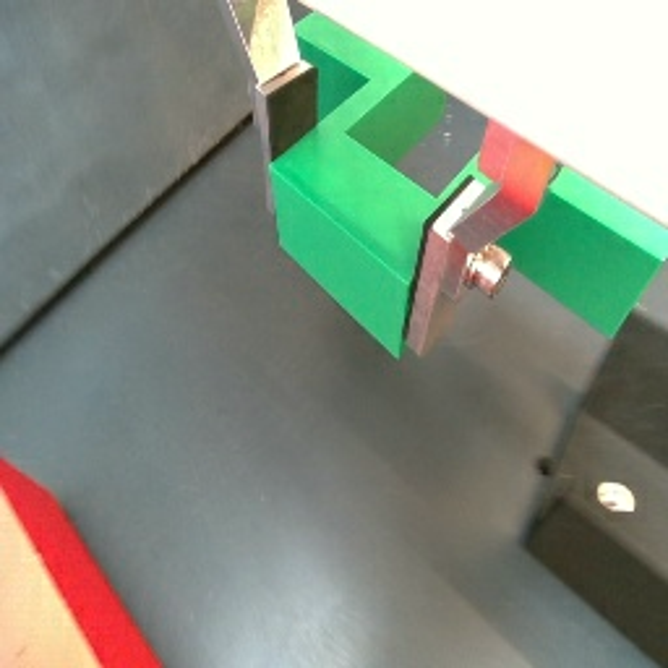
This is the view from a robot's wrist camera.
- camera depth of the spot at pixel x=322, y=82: 20.1 centimeters
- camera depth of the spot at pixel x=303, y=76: 14.9 centimeters
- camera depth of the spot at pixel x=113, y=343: 24.1 centimeters
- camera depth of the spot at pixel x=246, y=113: 32.1 centimeters
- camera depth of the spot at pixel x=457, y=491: 18.5 centimeters
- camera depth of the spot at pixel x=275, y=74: 14.8 centimeters
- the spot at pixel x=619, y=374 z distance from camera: 17.9 centimeters
